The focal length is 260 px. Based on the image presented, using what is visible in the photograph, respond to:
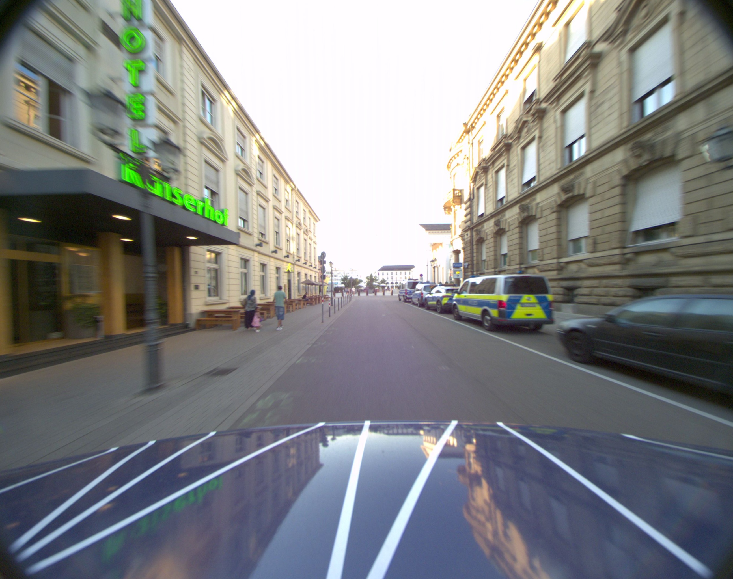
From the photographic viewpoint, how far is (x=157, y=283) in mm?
9827

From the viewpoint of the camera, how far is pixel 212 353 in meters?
7.08

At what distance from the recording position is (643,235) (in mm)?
10336

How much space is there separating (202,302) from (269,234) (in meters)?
9.11

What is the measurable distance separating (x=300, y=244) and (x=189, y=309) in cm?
1765

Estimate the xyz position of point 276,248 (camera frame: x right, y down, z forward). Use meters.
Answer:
(-7.04, -3.34, 19.79)

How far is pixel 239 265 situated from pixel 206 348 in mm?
7354

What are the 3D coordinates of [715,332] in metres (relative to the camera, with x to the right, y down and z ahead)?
(4.67, 0.54, 3.46)

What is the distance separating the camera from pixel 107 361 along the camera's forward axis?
6294 millimetres

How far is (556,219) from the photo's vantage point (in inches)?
558

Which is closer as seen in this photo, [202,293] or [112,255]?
[112,255]

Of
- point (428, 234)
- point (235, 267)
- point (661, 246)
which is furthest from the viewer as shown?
point (428, 234)

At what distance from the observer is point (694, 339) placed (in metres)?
3.49

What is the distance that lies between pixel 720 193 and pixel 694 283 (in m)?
2.70

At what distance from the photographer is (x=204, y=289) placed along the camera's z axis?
35.6 ft

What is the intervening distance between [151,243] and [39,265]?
2.47 meters

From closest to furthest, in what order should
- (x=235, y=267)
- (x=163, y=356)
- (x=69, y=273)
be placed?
(x=163, y=356)
(x=69, y=273)
(x=235, y=267)

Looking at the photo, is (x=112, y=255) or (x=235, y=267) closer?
(x=112, y=255)

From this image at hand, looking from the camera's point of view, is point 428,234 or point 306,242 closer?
point 306,242

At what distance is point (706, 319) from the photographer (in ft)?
14.0

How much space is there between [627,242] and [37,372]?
1843 cm

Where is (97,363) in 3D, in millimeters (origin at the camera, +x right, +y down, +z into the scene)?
(-6440, 1685, 6132)

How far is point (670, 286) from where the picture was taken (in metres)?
8.81
